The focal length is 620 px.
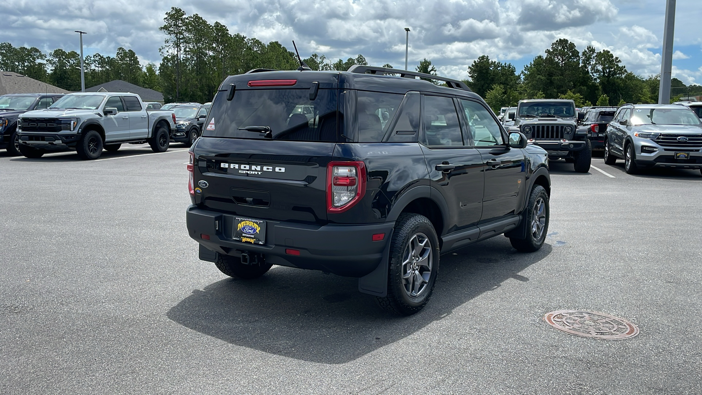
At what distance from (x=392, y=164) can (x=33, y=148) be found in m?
16.3

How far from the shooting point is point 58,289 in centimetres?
545

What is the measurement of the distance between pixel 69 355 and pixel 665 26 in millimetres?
24452

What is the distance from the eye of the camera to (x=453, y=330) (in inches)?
179

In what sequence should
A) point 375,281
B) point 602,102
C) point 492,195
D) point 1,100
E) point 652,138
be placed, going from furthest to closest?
point 602,102
point 1,100
point 652,138
point 492,195
point 375,281

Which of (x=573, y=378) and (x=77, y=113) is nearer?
(x=573, y=378)

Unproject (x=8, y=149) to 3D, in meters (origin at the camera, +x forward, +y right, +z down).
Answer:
(19.05, -10.48, -1.47)

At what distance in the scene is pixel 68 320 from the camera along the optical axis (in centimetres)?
468

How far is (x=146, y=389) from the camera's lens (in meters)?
3.53

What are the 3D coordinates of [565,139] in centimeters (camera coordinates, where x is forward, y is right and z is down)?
(1633, 563, -153)

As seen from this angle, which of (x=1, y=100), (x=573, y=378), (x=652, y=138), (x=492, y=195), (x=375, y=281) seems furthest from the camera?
(x=1, y=100)

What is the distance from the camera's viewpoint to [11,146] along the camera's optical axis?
18.8 m

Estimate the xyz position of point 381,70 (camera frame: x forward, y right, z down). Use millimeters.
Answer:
(5273, 258, -1076)

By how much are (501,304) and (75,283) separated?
3780 mm

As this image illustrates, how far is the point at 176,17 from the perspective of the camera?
243 ft

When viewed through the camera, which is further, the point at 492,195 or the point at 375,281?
the point at 492,195

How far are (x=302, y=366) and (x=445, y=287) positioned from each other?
7.13 feet

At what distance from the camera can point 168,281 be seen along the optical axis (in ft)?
18.8

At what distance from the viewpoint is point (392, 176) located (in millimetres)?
4605

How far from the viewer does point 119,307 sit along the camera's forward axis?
4977 millimetres

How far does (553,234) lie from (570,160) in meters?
9.12

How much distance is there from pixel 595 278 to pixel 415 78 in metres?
2.62

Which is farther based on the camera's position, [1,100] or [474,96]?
[1,100]
